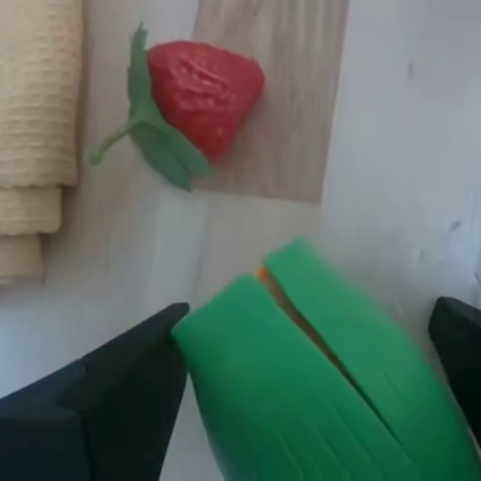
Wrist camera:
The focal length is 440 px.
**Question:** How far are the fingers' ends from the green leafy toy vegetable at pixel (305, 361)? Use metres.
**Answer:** 0.031 m

